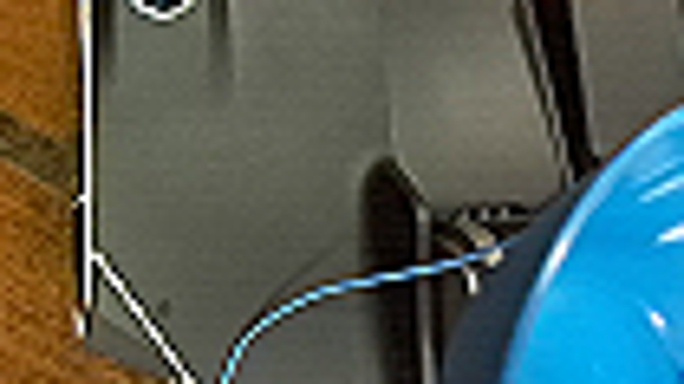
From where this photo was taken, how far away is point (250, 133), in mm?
434 mm
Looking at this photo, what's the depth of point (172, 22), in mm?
430 mm
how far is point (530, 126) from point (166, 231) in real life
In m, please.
0.342 m
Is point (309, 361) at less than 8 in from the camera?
no
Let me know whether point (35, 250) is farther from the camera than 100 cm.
no
